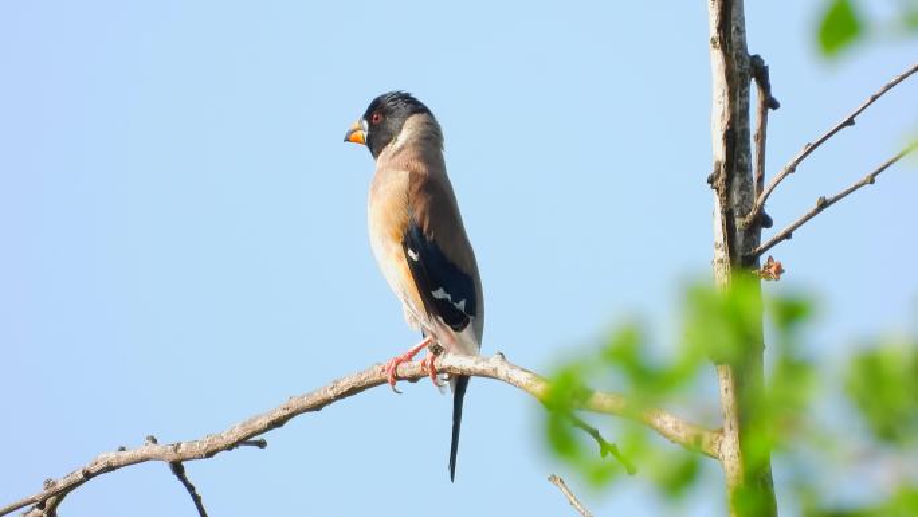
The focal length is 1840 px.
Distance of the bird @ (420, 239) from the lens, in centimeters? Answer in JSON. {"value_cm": 79}
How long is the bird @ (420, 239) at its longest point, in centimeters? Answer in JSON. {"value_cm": 17}
